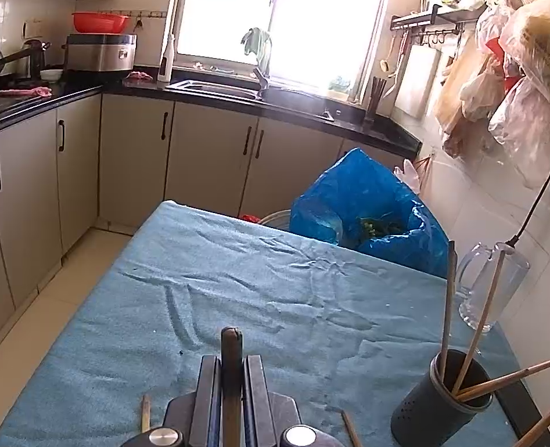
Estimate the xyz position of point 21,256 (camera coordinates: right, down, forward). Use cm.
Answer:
(-92.1, 9.2, 106.5)

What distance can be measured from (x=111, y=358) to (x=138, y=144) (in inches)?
54.79

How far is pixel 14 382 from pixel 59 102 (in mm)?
1018

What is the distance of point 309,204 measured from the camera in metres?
0.848

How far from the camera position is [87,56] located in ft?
4.276

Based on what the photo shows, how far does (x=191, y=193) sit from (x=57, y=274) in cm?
73.1

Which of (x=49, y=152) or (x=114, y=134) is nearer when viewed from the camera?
(x=49, y=152)

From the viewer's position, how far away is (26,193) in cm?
102.6

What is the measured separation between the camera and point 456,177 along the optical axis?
1123 mm

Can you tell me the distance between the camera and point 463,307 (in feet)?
1.952

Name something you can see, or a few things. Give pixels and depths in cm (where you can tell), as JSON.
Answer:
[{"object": "glass mug", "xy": [508, 280]}, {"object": "dark holder", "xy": [438, 403], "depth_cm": 28.9}, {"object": "blue cloth", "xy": [265, 292], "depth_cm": 50.0}]

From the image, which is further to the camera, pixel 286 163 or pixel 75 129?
pixel 286 163

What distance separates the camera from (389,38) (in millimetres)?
1749

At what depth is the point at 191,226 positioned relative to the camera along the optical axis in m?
0.600

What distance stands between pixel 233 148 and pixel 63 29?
4.363 feet

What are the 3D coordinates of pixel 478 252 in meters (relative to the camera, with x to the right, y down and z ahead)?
(0.364, 0.039, 0.561)

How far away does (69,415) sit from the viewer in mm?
250

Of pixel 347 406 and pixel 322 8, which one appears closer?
pixel 347 406
